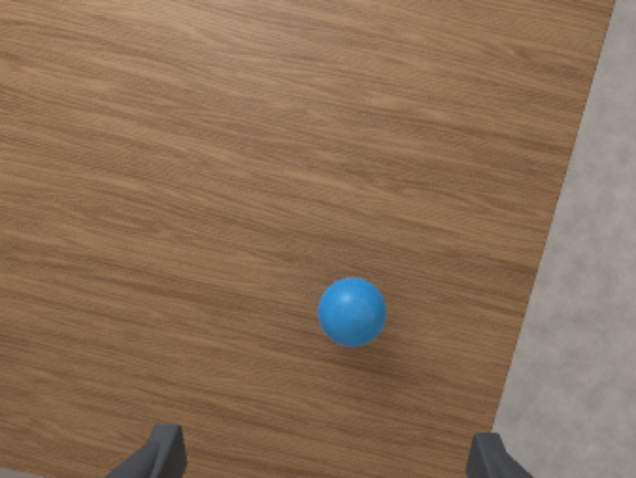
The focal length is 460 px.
Comparing the spot at 185,8 with the ball at 351,312, the object at greater depth is the spot at 185,8.
As the crow flies, the ball at 351,312 to the spot at 159,324 is 218 mm.
Of the spot at 546,416 and the spot at 393,358, the more distant from the viewpoint is the spot at 546,416.
Along the camera's viewing axis, the spot at 627,182 is 1160 mm out.
Straight-line distance, the spot at 374,458 to the spot at 234,371: 180 mm.
